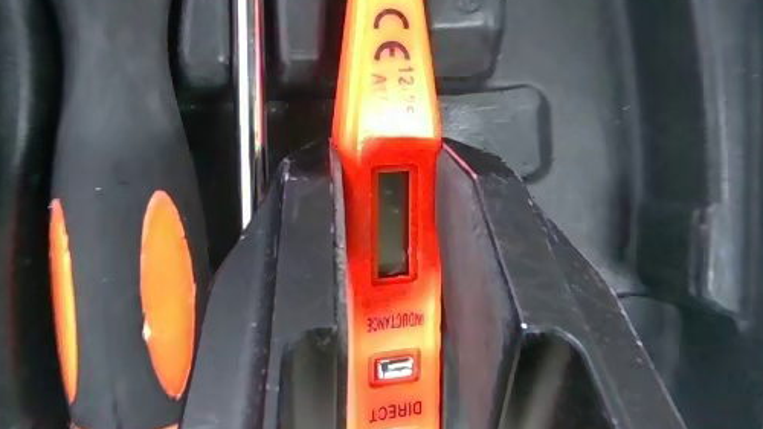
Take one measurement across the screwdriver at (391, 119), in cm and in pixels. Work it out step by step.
Physical size ≈ 1.6 cm
Edge pixels: (334, 119), (438, 119)
Size in pixels = 438 - 334 = 104 px
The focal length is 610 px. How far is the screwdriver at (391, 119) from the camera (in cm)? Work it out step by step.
Distance from the camera = focal length × physical size / size in pixels = 610 × 1.6 / 104 = 9.4 cm
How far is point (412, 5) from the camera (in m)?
0.094
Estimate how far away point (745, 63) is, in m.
0.111
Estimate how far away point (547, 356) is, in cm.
6.0
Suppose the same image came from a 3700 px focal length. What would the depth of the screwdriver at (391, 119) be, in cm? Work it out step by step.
Distance from the camera = focal length × physical size / size in pixels = 3700 × 1.6 / 104 = 56.9 cm
